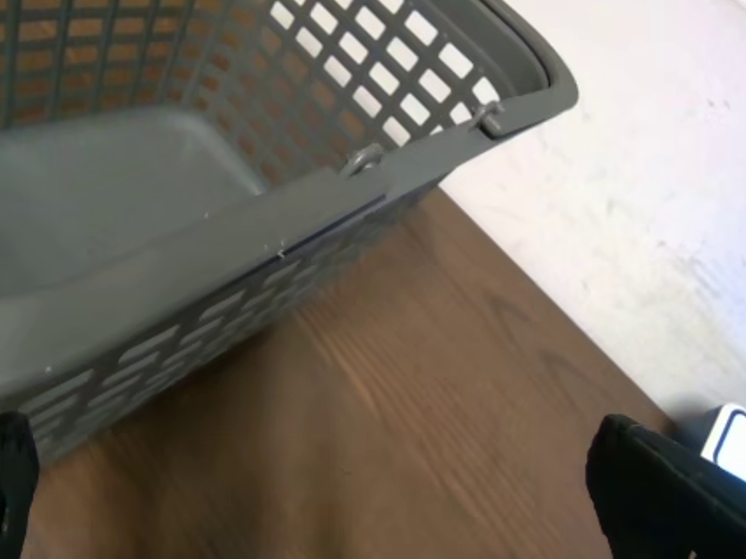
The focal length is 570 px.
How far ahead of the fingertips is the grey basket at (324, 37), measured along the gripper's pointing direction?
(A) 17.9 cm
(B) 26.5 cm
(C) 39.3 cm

(C) 39.3 cm

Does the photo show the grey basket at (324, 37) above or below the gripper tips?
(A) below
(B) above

(B) above

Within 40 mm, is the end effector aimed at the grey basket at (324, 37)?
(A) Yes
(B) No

(A) Yes

